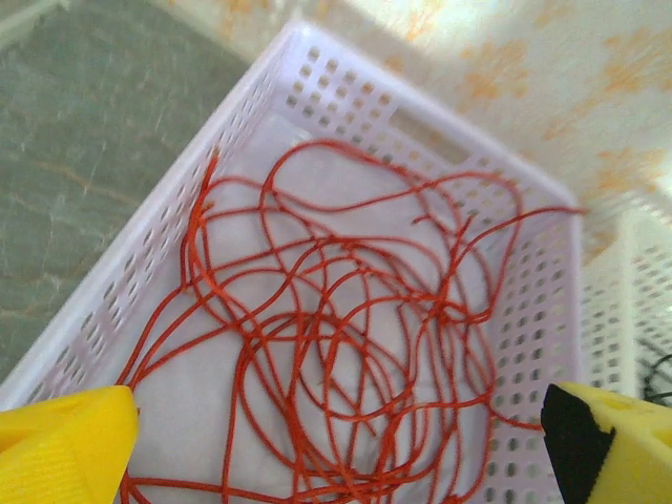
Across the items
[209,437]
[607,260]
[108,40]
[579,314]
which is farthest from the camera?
[108,40]

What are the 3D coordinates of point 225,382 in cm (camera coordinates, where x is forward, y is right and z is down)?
(23.4, -6.0, 7.4)

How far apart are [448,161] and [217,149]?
0.184 meters

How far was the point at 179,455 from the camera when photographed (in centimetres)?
21.0

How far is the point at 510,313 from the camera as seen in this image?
316mm

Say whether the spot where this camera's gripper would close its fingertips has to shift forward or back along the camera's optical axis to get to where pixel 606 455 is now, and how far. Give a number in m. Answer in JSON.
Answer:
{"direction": "back", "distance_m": 0.021}

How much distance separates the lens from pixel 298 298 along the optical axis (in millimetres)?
255

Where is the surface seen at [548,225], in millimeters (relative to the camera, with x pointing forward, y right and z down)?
(329, 174, -22)

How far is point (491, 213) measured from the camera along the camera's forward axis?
0.346 meters

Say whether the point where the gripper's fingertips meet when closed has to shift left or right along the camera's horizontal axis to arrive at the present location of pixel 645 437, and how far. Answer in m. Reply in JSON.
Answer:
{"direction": "right", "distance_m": 0.049}

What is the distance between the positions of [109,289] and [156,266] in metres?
0.051

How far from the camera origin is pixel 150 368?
0.715 feet

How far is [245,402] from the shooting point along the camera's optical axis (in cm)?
23.1

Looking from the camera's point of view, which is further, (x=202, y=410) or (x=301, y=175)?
(x=301, y=175)

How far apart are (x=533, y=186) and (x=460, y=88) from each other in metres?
0.100

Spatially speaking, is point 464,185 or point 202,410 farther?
point 464,185

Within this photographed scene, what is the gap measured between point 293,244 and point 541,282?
0.185 metres

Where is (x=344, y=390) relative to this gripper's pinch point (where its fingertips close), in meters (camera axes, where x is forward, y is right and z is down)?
(0.166, 0.008, 0.052)

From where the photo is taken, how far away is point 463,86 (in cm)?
33.7

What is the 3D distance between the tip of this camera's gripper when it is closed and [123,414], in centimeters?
4.7

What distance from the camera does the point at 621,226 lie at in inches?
11.27

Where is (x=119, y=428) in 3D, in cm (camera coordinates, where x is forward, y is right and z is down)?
(8.9, -4.6, 3.8)

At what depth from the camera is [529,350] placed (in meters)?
0.281

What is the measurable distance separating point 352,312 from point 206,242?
0.334 ft

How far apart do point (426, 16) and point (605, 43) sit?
4.89 inches

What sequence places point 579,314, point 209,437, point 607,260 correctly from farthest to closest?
1. point 607,260
2. point 579,314
3. point 209,437

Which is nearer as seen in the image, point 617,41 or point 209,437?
point 209,437
